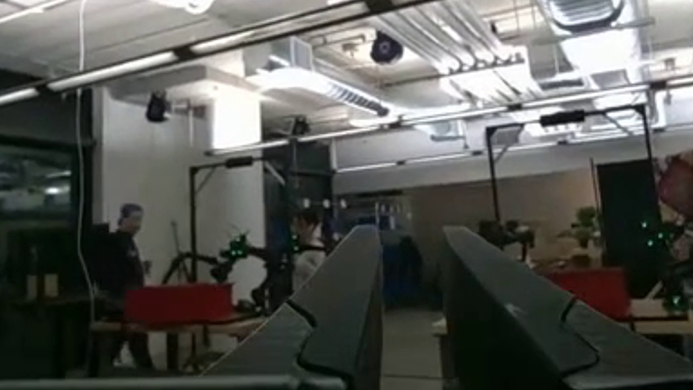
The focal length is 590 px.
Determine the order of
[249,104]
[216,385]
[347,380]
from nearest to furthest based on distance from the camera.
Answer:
[216,385]
[347,380]
[249,104]

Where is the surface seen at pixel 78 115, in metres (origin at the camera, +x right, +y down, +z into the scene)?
(-2.349, -0.706, 5.243)

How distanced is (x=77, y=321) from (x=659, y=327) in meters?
3.639

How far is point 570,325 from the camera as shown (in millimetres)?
70

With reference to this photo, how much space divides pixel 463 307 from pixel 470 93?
5559 millimetres

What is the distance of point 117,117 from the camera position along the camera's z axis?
5.250 meters

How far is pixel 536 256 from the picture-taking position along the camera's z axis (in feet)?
10.868

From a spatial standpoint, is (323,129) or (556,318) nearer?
(556,318)

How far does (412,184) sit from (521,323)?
5.599 m

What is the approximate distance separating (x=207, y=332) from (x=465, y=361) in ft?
11.714

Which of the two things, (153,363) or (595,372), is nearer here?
(595,372)

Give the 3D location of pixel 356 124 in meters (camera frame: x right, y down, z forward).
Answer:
(0.101, -0.701, 5.811)

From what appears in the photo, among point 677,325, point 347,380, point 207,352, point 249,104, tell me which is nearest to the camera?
point 347,380

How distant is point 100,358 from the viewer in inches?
155.04

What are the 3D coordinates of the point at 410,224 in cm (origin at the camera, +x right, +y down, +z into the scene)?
(60.7, 26.4, 560.1)

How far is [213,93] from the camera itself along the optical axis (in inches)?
213.11

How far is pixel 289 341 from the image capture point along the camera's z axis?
66mm

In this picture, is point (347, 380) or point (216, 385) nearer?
point (216, 385)

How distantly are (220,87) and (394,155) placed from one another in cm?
175.1

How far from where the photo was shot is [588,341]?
0.066 m

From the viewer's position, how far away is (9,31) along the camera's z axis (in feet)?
13.975

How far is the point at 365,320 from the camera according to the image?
71mm

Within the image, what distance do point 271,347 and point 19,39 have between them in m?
5.067
